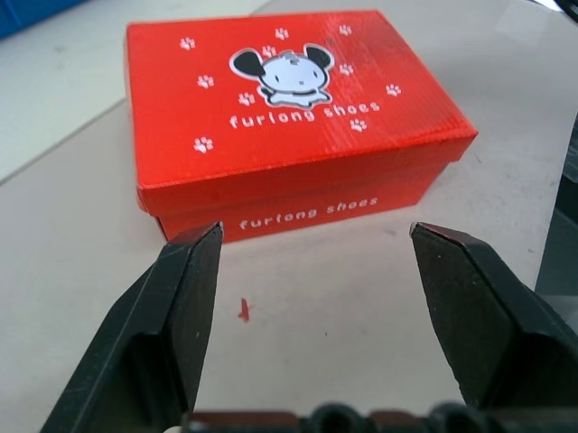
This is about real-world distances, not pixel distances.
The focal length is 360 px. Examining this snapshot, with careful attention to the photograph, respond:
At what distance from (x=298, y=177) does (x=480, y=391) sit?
0.500ft

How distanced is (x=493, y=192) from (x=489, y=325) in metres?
0.274

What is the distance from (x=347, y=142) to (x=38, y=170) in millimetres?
241

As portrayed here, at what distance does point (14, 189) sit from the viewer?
0.266m

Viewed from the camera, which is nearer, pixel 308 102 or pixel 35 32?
pixel 308 102

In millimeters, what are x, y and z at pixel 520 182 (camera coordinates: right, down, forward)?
(205, -30, 310)

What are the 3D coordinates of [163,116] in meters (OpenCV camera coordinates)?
(-0.072, -0.058, 0.207)

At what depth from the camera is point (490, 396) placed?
0.068 m

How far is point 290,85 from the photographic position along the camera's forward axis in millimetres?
235

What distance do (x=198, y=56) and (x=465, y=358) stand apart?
0.785 feet

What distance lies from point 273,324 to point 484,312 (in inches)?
6.74

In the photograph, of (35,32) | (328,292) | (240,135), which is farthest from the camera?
(35,32)

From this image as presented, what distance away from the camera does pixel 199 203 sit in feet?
0.660

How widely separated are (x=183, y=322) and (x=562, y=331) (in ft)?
0.217

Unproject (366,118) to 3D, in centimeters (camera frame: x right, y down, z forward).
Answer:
(4.9, -6.2, 22.2)

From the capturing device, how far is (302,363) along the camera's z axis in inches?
8.39

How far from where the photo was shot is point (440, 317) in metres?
0.087

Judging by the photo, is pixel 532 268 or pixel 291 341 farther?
pixel 532 268

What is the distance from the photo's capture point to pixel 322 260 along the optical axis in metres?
0.254

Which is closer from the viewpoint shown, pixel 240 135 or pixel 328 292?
pixel 240 135

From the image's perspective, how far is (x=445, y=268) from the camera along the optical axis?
84 millimetres

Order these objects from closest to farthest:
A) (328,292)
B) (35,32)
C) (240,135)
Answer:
(240,135) → (328,292) → (35,32)

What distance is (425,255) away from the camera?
9.5 cm
